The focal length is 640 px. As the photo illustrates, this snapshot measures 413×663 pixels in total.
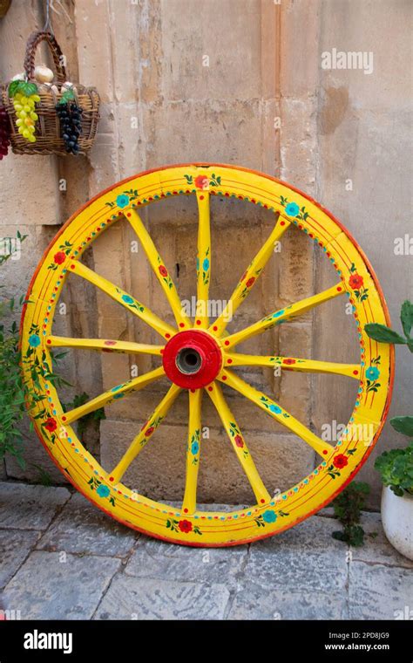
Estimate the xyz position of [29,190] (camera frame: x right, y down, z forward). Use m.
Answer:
(-0.79, -0.63, 2.85)

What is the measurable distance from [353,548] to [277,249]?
1.27m

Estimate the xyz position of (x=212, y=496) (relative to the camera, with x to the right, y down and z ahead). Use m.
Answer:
(0.03, 0.77, 2.97)

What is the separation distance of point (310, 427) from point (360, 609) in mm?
803

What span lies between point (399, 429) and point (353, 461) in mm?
213

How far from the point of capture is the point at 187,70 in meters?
2.62

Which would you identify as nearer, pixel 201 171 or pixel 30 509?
pixel 201 171

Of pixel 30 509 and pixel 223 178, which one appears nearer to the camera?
pixel 223 178

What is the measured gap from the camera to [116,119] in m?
2.67

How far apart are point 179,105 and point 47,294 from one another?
96 centimetres

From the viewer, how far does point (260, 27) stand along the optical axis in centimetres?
250

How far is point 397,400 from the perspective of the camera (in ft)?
9.02

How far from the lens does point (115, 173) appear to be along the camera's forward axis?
273 centimetres

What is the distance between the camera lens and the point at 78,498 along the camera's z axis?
3062 millimetres

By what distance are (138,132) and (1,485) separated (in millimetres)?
1861

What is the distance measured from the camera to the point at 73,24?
2.70 metres

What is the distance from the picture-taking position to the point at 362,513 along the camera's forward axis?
2.86m

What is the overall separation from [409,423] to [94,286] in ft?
4.98

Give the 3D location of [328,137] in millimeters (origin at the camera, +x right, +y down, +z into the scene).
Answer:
(496, -786, 2578)

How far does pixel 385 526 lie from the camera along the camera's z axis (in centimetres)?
258

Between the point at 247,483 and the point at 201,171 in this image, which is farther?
the point at 247,483
